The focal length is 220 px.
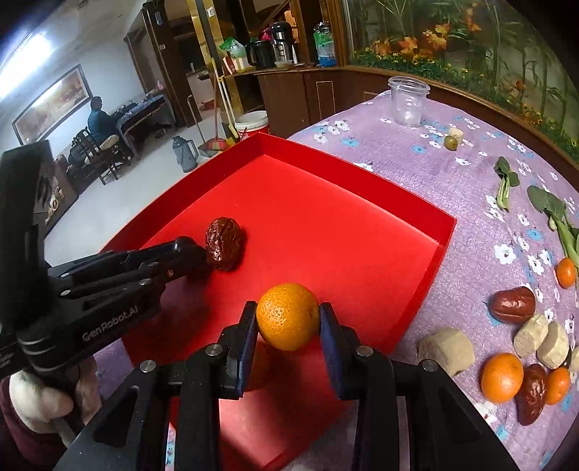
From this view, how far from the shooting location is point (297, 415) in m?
0.107

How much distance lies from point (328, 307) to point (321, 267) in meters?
0.058

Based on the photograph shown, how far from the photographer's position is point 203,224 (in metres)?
0.207

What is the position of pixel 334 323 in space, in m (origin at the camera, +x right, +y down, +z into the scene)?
(0.022, 0.033, 0.094)

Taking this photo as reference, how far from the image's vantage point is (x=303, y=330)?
0.099 metres

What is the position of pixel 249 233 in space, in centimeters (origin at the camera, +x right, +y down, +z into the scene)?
(-3.2, -1.5, 19.3)

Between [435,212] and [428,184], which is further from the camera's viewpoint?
[428,184]

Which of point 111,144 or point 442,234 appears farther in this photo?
point 111,144

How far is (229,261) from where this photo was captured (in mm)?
163

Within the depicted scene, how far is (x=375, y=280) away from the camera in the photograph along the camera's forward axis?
0.153 meters

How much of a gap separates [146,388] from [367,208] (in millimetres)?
202

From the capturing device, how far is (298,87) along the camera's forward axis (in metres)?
1.116

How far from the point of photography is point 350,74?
3.155 ft

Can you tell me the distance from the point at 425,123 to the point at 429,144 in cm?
10.3

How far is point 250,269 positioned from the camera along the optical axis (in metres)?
0.172

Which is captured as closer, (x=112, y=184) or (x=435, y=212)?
(x=435, y=212)

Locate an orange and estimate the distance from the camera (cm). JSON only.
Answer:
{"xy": [287, 316], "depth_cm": 9.8}

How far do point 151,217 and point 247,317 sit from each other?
168 millimetres
